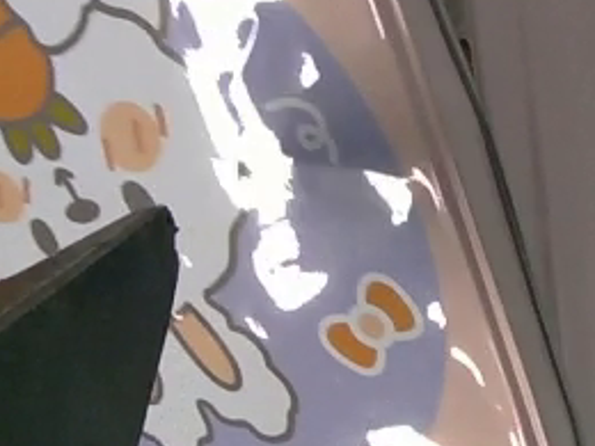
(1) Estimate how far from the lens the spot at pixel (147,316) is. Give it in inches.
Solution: 5.6 in
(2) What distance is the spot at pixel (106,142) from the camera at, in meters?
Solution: 0.181 m
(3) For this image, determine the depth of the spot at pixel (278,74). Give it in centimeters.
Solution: 15.4 cm
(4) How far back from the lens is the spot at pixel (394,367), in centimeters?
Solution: 17.0 cm
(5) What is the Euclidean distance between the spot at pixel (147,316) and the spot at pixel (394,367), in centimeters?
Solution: 5.1 cm
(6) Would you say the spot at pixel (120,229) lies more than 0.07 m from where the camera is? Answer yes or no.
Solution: yes
